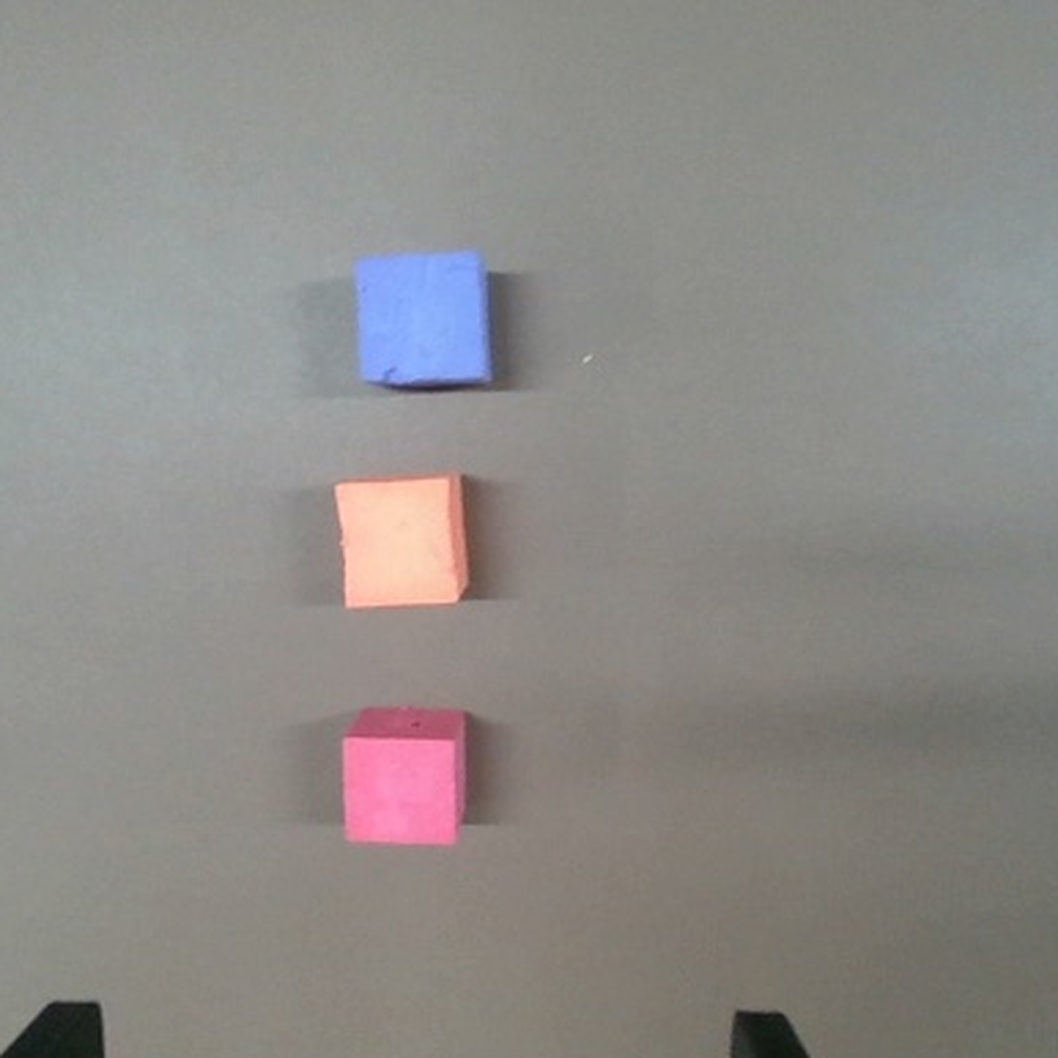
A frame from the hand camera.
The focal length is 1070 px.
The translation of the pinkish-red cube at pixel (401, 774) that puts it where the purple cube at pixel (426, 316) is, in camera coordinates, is 1.6 cm to the right, 22.7 cm up and 5.4 cm back.
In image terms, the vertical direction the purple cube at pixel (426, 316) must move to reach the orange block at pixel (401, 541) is down.
